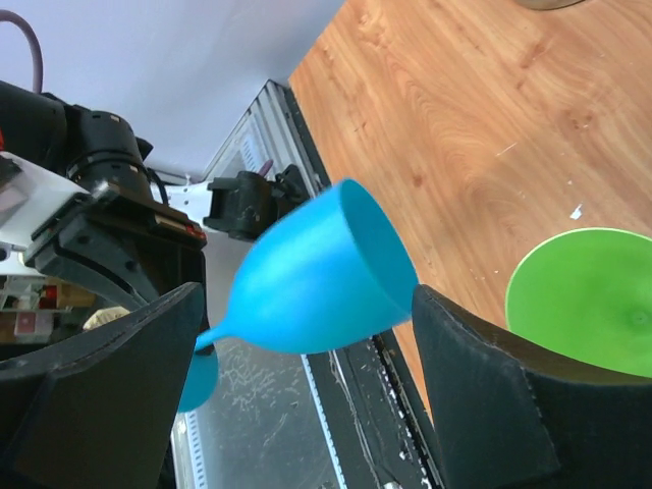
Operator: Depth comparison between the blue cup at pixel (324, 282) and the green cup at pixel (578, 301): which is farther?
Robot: green cup
